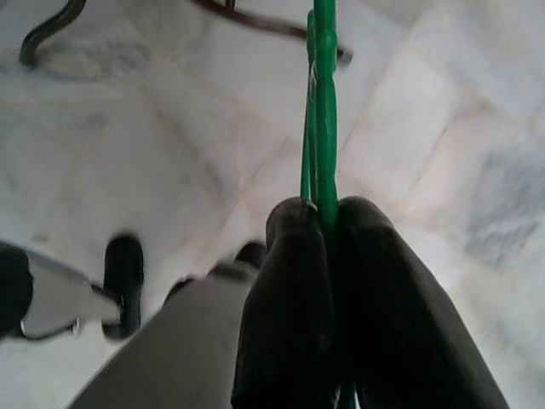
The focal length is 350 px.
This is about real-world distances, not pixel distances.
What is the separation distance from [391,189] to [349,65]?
0.24 m

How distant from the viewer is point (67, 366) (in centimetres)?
63.2

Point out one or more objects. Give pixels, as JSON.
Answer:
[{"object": "green hanger", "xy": [322, 95]}]

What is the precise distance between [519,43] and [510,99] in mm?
103

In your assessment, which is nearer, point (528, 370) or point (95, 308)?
point (95, 308)

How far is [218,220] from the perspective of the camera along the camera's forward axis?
628 millimetres

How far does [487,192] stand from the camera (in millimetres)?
614

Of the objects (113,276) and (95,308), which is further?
(113,276)

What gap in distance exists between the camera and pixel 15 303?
12.76 inches

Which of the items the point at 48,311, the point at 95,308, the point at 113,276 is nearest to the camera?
the point at 48,311

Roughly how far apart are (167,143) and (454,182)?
1.739 feet

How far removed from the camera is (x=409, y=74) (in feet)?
2.05

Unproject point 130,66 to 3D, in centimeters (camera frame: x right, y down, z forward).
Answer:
(-26.5, -25.8, 64.2)

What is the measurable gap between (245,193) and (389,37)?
1.292 ft

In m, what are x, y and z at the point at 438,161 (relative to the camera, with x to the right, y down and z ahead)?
(0.304, -0.075, 0.619)

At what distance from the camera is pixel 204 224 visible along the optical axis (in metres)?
0.63

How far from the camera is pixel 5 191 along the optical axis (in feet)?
2.14

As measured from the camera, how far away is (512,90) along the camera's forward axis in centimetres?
61.8
